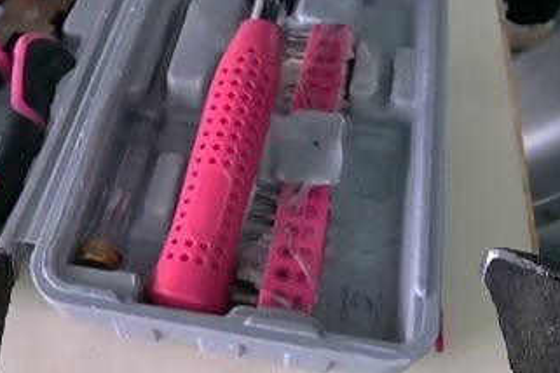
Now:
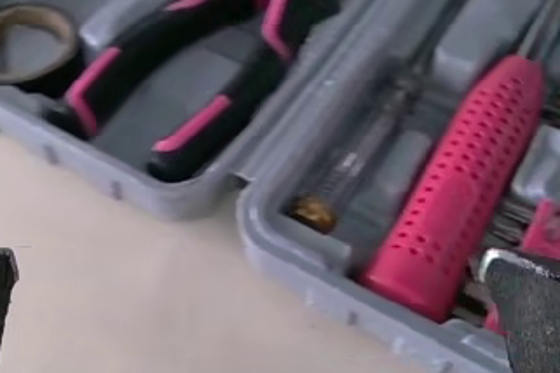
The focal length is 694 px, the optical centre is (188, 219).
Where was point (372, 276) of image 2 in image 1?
[156, 291]
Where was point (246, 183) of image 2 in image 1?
[33, 247]
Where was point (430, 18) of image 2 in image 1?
[155, 48]
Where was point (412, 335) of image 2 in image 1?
[205, 332]
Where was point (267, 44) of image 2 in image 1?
[19, 113]
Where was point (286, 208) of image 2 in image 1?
[74, 257]
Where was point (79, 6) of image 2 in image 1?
out of view
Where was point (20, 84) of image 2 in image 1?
out of view
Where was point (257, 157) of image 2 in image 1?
[36, 220]
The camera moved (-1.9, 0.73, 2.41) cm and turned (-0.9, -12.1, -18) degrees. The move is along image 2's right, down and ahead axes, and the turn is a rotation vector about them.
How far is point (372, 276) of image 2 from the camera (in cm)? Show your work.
Same point in image 1: (156, 291)
Lens distortion: small
With the camera's turn undone = (156, 291) rotated by (0.9, 12.1, 18) degrees = (282, 290)
Parallax in x = 282 - 372 = -90 px
Pixels from centre = 282 - 188 = 94 px
Depth = (focal length * move right - pixels from centre * move ahead) / parallax = (694 * (-1.9) - 94 * 2.41) / (-90) = (-1318.6 - 226.54) / (-90) = -1545.14 / (-90) = 17.2 cm
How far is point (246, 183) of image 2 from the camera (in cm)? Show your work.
Same point in image 1: (33, 247)
Lens distortion: small
With the camera's turn undone = (33, 247) rotated by (0.9, 12.1, 18) degrees = (180, 210)
Parallax in x = 180 - 246 = -66 px
Pixels from centre = 180 - 188 = -8 px
Depth = (focal length * move right - pixels from centre * move ahead) / parallax = (694 * (-1.9) - (-8) * 2.41) / (-66) = (-1318.6 - (-19.28)) / (-66) = -1299.32 / (-66) = 19.7 cm
